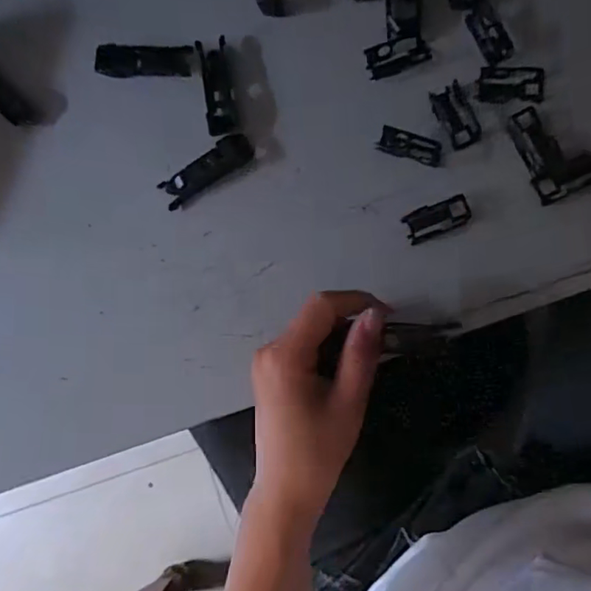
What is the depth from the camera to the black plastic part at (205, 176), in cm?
36.4
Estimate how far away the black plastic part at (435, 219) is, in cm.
34.4
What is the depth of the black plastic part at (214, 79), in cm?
36.6
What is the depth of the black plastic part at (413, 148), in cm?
34.5
